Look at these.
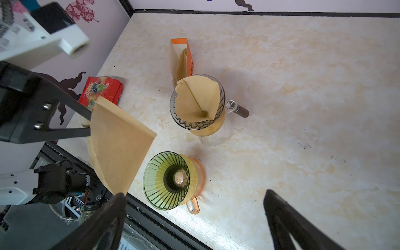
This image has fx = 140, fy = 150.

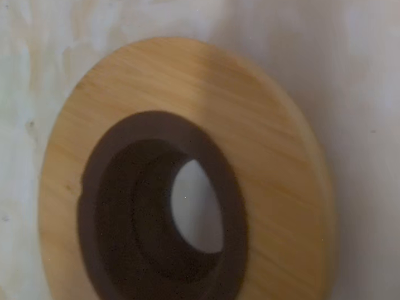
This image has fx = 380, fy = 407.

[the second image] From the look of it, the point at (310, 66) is 11.0cm from the camera.
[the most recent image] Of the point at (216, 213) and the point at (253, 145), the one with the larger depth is the point at (216, 213).
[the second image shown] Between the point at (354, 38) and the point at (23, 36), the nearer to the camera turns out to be the point at (354, 38).
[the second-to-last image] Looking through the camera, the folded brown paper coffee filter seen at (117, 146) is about 19.3cm away.
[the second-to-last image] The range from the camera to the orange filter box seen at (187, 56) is 42.4cm.
